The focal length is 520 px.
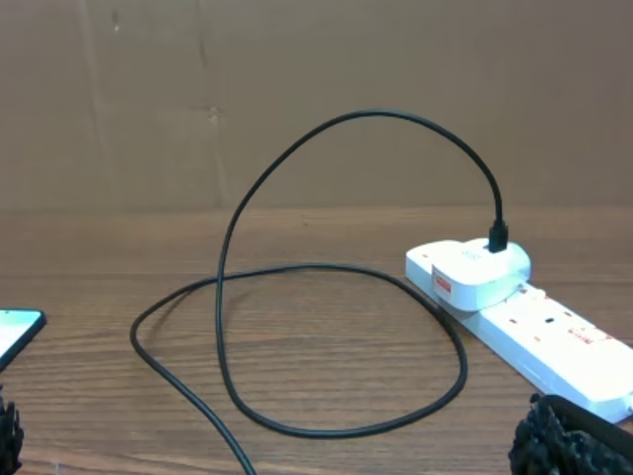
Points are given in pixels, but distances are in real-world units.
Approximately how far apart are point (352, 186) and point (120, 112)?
0.961 feet

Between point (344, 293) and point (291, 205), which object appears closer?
point (344, 293)

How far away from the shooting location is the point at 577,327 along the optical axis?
368 millimetres

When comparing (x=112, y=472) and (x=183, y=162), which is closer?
(x=112, y=472)

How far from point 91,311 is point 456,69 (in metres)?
0.442

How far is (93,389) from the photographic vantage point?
364 millimetres

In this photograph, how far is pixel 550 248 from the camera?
1.706ft

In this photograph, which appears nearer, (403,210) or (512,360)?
(512,360)

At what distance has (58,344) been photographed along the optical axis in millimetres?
410

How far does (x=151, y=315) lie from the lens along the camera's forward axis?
0.443 m

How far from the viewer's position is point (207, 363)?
1.263 ft

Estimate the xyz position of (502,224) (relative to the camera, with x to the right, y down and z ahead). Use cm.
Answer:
(13.7, -1.0, 39.4)

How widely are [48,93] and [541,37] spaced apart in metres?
0.559

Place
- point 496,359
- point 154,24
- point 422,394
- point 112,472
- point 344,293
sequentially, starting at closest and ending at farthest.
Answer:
point 112,472 < point 422,394 < point 496,359 < point 344,293 < point 154,24

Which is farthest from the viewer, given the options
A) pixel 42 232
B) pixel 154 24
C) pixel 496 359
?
pixel 42 232

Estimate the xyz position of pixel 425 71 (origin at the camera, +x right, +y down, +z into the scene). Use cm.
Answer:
(11.7, -17.9, 56.5)

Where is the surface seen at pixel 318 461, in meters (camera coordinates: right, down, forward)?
(0.001, 0.131, 0.306)

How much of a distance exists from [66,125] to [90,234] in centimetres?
14.3

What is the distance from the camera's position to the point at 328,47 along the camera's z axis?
0.561m

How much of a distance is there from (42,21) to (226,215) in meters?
0.306

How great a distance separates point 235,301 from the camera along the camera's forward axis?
0.459 meters

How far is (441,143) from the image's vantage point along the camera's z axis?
59.8 cm

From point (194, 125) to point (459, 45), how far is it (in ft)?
1.012
